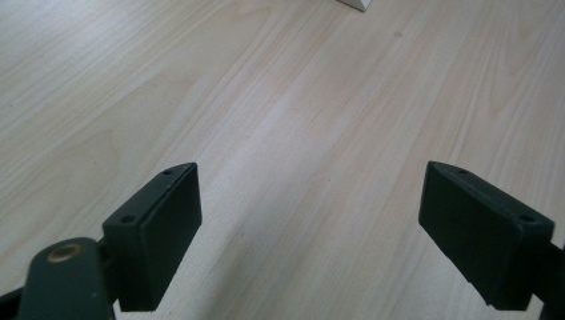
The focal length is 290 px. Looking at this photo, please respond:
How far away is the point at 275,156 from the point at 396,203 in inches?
2.77

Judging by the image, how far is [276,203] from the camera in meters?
0.150

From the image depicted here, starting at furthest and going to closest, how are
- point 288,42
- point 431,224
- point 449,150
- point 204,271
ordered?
point 288,42 → point 449,150 → point 204,271 → point 431,224

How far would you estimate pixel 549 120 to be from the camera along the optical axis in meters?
0.187

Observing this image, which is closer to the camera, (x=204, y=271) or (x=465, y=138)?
(x=204, y=271)

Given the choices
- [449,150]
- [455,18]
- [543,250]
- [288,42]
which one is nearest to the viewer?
[543,250]

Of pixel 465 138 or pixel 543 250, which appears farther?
pixel 465 138

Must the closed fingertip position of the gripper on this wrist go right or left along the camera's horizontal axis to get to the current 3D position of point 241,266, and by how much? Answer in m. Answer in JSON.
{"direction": "left", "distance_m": 0.029}

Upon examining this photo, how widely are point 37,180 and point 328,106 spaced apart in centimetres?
15.9

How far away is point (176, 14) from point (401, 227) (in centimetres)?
19.4

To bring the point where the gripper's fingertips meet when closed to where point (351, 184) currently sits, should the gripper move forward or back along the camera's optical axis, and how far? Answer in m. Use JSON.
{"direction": "forward", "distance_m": 0.044}

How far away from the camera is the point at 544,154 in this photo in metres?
0.177

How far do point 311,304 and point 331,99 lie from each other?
0.376ft

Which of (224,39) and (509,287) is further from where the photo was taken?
(224,39)

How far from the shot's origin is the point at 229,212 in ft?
0.478

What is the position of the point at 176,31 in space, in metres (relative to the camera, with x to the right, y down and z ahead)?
(-0.069, -0.084, 0.187)

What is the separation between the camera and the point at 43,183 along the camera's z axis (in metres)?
0.142

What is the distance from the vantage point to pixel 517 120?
185 mm

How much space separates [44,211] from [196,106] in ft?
0.296

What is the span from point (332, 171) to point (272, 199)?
1.45 inches

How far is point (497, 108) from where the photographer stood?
18.7cm

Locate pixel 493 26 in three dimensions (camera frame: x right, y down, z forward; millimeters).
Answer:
(160, -102, 218)

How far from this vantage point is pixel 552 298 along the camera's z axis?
0.199ft

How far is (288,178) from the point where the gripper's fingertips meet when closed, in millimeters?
43

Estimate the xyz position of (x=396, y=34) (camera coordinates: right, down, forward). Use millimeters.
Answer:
(81, -90, 205)

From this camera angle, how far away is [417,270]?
0.143m

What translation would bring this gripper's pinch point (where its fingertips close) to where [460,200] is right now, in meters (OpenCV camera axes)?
(0.039, 0.004, -0.035)
